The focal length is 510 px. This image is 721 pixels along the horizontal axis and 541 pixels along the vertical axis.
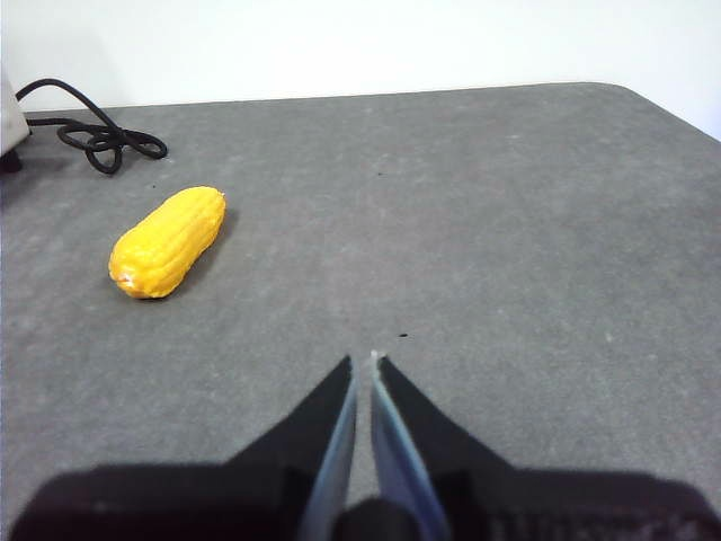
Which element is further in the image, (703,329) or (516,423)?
(703,329)

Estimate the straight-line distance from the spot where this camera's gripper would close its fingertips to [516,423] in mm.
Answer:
155

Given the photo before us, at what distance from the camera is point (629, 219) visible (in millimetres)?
424

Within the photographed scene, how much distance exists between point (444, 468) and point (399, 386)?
0.107ft

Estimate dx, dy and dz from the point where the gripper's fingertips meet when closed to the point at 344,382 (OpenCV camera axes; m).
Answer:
(-0.005, -0.001, -0.025)

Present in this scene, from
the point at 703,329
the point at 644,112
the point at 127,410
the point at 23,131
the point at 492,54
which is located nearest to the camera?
the point at 127,410

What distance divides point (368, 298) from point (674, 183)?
1.076ft

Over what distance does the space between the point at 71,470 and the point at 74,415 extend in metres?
0.036

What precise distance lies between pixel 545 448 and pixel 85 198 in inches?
17.79

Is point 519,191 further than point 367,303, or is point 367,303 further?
point 519,191

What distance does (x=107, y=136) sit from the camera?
53.7cm

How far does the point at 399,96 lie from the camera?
0.741m

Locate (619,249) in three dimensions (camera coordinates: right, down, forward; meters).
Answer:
(0.189, -0.014, 0.387)

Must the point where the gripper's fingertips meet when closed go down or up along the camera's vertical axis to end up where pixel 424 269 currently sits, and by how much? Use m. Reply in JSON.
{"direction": "up", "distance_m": 0.025}

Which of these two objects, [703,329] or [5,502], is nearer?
[5,502]

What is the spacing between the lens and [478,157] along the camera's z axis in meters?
0.541

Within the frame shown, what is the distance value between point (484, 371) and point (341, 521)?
0.206 meters

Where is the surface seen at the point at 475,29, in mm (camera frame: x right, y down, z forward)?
(144, -325, 693)

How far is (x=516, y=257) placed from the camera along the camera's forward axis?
382 millimetres

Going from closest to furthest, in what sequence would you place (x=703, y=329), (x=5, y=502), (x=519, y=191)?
(x=5, y=502) → (x=703, y=329) → (x=519, y=191)

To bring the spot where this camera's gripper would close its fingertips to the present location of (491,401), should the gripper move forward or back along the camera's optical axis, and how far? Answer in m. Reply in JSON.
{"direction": "forward", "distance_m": 0.137}

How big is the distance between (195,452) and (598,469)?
192 millimetres

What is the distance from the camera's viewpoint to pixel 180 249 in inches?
13.83

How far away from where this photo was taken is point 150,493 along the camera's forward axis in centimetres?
5.2

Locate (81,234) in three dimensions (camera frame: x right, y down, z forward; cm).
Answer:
(-24.1, -2.8, 42.7)

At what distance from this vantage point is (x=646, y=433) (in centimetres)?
25.3

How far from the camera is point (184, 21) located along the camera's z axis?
66.0 cm
